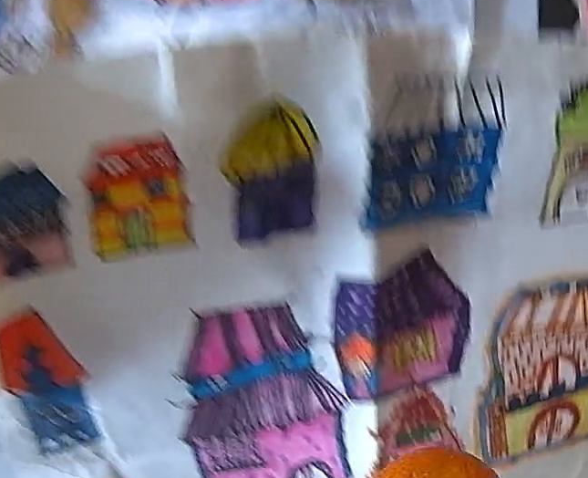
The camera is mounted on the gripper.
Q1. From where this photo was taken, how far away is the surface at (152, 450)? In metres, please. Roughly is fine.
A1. Around 0.31 m.

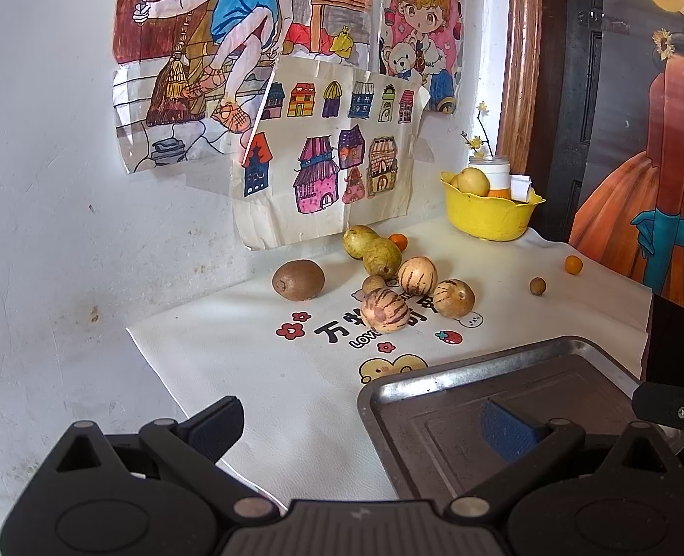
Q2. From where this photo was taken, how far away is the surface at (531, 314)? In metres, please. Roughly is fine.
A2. Around 0.45 m.

